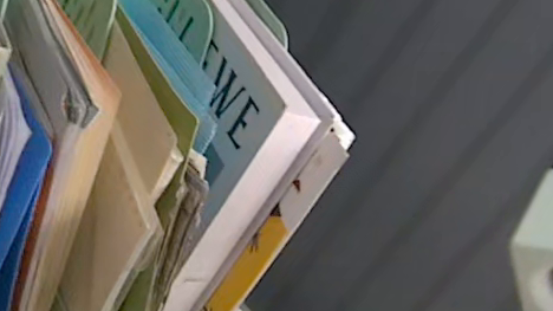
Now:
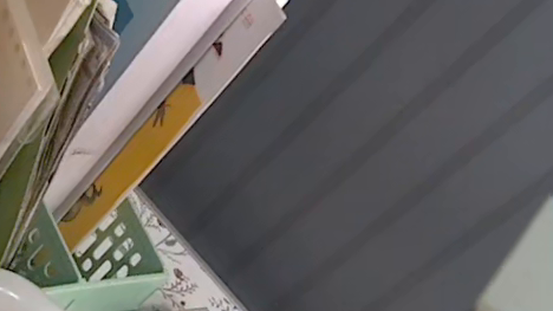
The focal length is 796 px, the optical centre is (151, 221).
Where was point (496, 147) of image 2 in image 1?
out of view
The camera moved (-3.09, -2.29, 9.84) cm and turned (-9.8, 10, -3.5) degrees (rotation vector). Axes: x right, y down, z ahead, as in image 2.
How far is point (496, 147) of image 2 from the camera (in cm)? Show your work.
In image 1: out of view, so can't triangulate
Depth ≈ 65.2 cm
